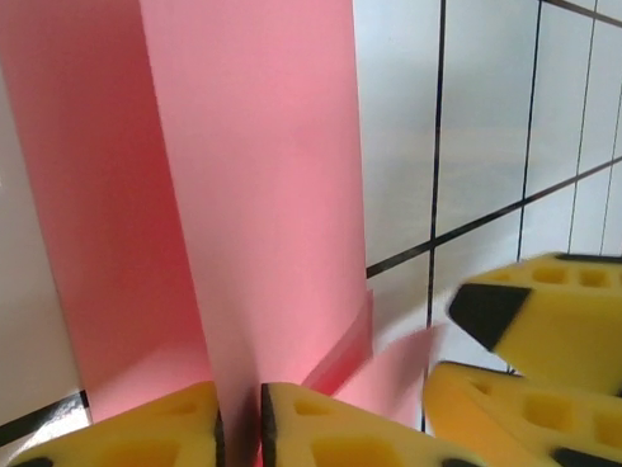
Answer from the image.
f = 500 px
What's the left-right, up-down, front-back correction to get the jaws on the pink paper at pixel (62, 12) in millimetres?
32 mm left, 66 mm up, 22 mm forward.
